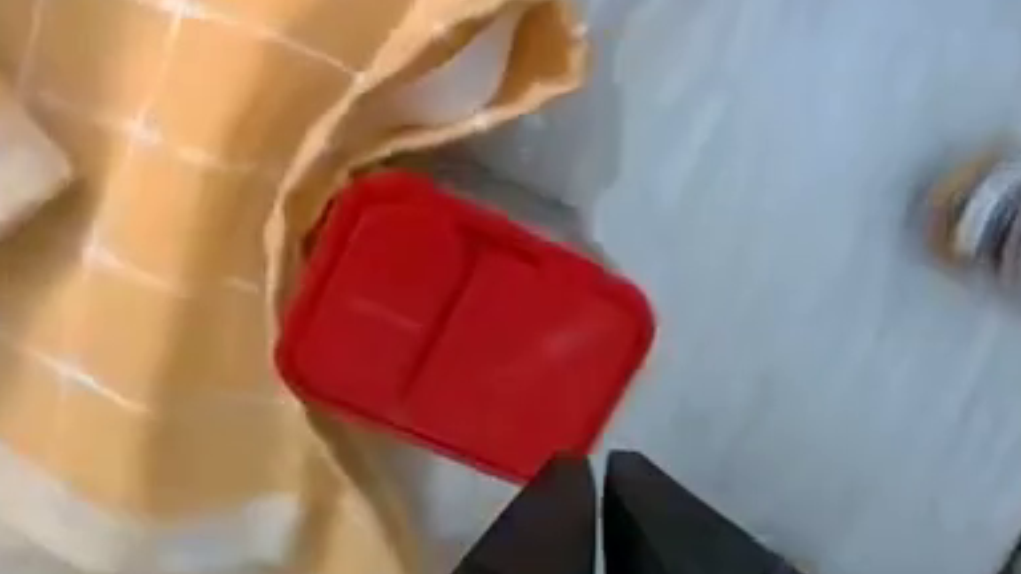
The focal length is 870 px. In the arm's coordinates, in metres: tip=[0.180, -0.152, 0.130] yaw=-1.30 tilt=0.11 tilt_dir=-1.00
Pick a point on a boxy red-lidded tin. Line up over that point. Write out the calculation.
Boxy red-lidded tin: pixel (469, 336)
Spot straight below the gripper: (551, 362)
Gap right in the image ≈ -0.014 m
Gap up in the image ≈ 0.006 m
Image right, in the arm's axes = (cos(yaw), sin(yaw)) = (cos(-1.30), sin(-1.30)) = (0.267, -0.964)
Image up, in the arm's axes = (-sin(yaw), cos(yaw)) = (0.964, 0.267)
Move = gap right * image right + gap up * image up = -0.014 * (0.267, -0.964) + 0.006 * (0.964, 0.267) = (0.002, 0.015) m
Goal = tip + move = (0.180, -0.152) + (0.002, 0.015) = (0.182, -0.137) m
Length of the move = sqrt(0.002^2 + 0.015^2) = 0.015 m
Lined up before the move (within 0.02 m)? 0.015 < 0.02, so yes
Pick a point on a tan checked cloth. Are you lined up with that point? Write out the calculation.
Tan checked cloth: pixel (59, 434)
Spot straight below the gripper: (551, 362)
Gap right in the image ≈ -0.116 m
Gap up in the image ≈ -0.035 m
Image right, in the arm's axes = (cos(yaw), sin(yaw)) = (cos(-1.30), sin(-1.30)) = (0.267, -0.964)
Image up, in the arm's axes = (-sin(yaw), cos(yaw)) = (0.964, 0.267)
Move = gap right * image right + gap up * image up = -0.116 * (0.267, -0.964) + (-0.035) * (0.964, 0.267) = (-0.065, 0.102) m
Goal = tip + move = (0.180, -0.152) + (-0.065, 0.102) = (0.115, -0.050) m
Length of the move = sqrt((-0.065)^2 + 0.102^2) = 0.121 m
Lined up (within 0.02 m)? 0.121 >= 0.02, so no
